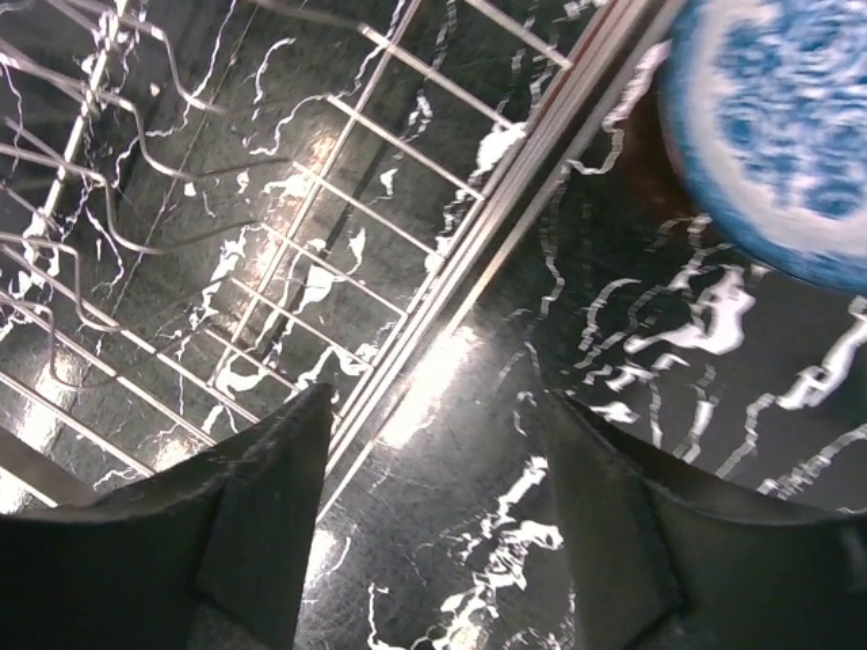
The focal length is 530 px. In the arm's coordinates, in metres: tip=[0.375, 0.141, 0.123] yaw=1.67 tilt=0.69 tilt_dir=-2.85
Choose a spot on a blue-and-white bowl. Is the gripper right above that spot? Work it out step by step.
Blue-and-white bowl: at (779, 137)
Where the gripper would land: (471, 325)
Gap right in the picture ≈ 0.106 m
Gap up in the picture ≈ 0.075 m
Picture right, in the arm's axes = (cos(yaw), sin(yaw)) = (cos(1.67), sin(1.67)) = (-0.099, 0.995)
Picture up, in the arm's axes = (-sin(yaw), cos(yaw)) = (-0.995, -0.099)
Move = gap right × picture right + gap up × picture up = 0.106 × (-0.099, 0.995) + 0.075 × (-0.995, -0.099) = (-0.085, 0.098) m
Target = tip + move = (0.375, 0.141) + (-0.085, 0.098) = (0.290, 0.239) m
Distance to move = √((-0.085)² + 0.098²) = 0.130 m
Lined up (within 0.02 m)? 0.130 ≥ 0.02, so no
